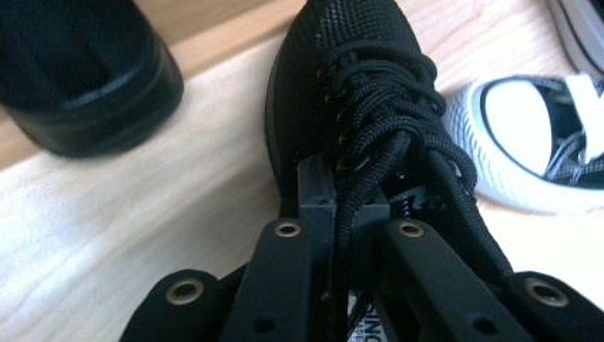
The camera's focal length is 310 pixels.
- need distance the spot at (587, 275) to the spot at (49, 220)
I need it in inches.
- Around 12.7 in
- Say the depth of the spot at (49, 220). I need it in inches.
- Around 6.5 in
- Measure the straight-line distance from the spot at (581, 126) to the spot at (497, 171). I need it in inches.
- Around 2.2 in
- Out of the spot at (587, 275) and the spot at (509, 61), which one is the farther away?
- The spot at (509, 61)
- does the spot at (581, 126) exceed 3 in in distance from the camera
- Yes
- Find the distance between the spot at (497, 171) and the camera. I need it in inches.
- Around 6.9 in
